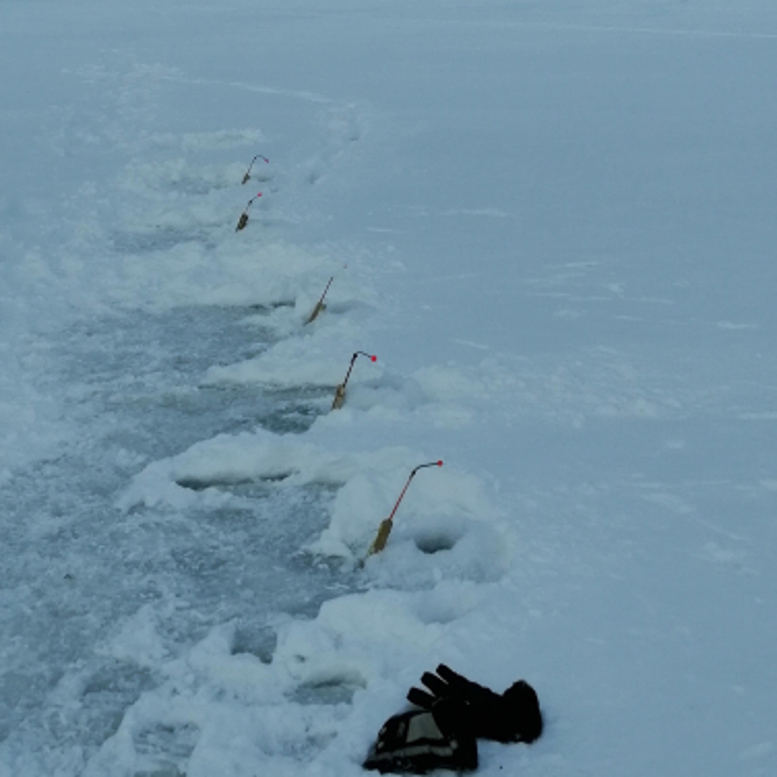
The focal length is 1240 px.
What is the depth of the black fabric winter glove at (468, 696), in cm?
354.5
